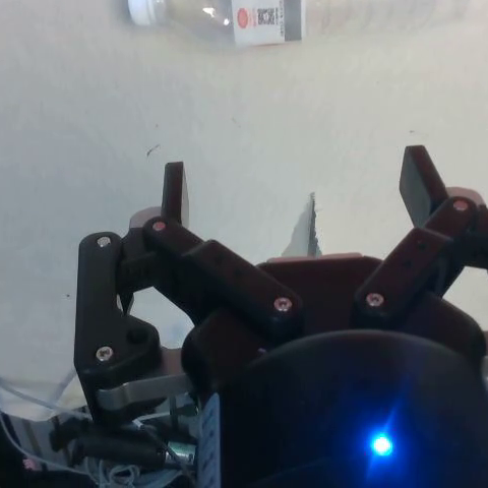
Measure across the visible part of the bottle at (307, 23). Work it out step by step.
True size ≈ 23.2 cm
Edges: (135, 23), (444, 23)
Apparent size = 444 − 135 = 309 px
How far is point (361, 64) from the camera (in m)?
0.49
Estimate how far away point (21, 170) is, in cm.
56.1
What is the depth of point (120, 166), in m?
0.56
